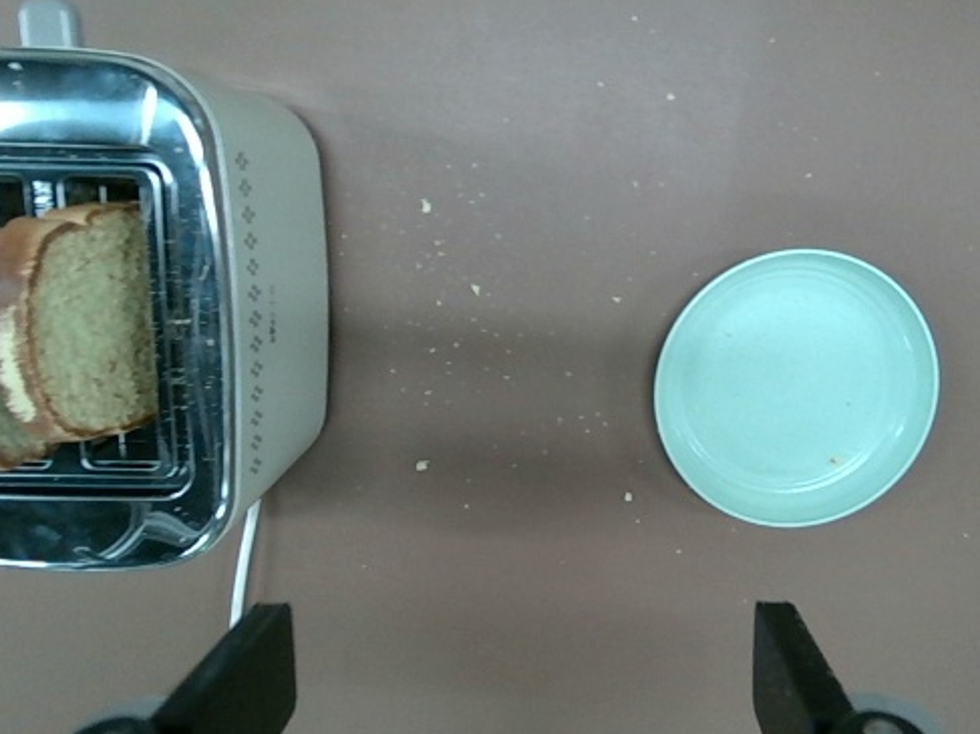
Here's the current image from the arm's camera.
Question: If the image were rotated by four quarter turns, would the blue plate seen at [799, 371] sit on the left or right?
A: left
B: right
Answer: B

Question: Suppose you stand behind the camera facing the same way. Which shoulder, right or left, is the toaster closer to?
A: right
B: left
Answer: B

